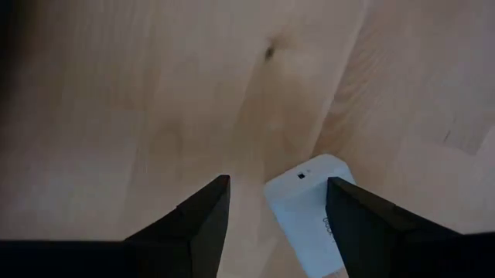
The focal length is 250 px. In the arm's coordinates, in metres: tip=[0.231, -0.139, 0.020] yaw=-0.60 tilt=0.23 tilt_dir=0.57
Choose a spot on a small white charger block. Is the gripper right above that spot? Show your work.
Small white charger block: at (298, 213)
Going straight down, the gripper lands at: (262, 166)
Offset right in the image ≈ 0.011 m
Offset up in the image ≈ -0.012 m
Image right, in the arm's axes = (cos(yaw), sin(yaw)) = (cos(-0.60), sin(-0.60)) = (0.825, -0.565)
Image up, in the arm's axes = (-sin(yaw), cos(yaw)) = (0.565, 0.825)
Move = offset right * image right + offset up * image up = 0.011 * (0.825, -0.565) + (-0.012) * (0.565, 0.825) = (0.002, -0.016) m
Goal = tip + move = (0.231, -0.139) + (0.002, -0.016) = (0.233, -0.155) m
Distance to move = sqrt(0.002^2 + (-0.016)^2) = 0.016 m
Lined up (within 0.02 m)? 0.016 < 0.02, so yes
